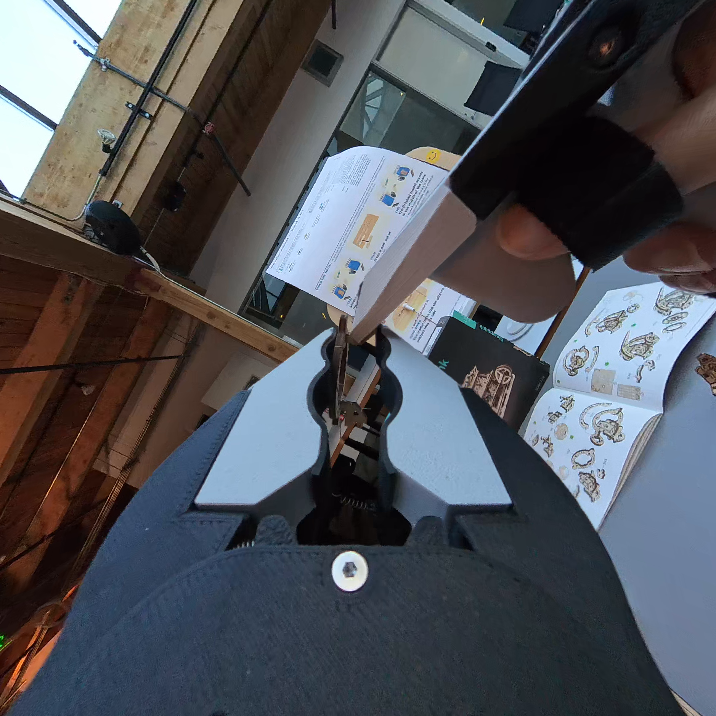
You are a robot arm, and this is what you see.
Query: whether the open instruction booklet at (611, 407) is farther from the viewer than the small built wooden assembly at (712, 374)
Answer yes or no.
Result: yes
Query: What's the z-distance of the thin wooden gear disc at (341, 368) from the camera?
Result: 0.132 meters
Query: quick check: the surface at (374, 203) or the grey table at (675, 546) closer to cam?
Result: the grey table at (675, 546)
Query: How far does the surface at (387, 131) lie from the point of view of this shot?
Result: 4.148 meters
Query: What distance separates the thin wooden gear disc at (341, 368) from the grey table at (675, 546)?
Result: 0.290 meters
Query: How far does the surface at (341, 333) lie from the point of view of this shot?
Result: 0.129 meters
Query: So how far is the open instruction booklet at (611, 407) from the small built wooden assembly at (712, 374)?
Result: 0.090 meters
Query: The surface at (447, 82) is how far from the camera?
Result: 4.111 meters
